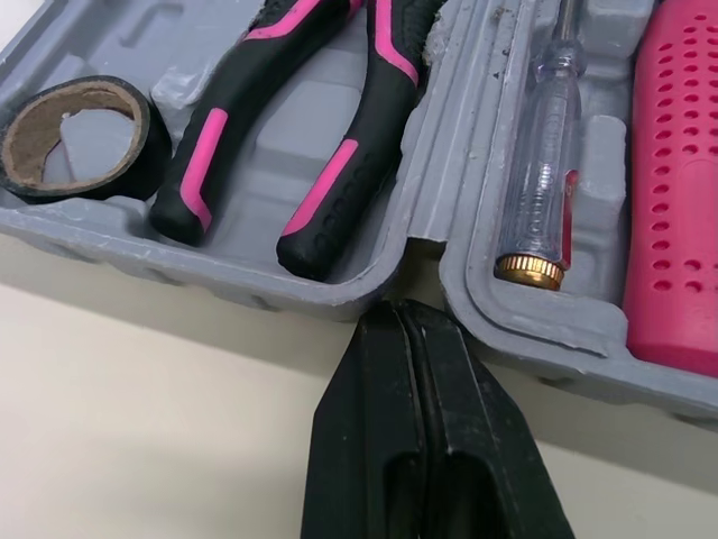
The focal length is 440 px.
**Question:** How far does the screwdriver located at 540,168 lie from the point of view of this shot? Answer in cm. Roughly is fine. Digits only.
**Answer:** 10

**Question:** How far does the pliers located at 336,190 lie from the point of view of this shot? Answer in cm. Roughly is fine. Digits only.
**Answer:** 9

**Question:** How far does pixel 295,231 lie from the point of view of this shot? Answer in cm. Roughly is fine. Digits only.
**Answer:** 9

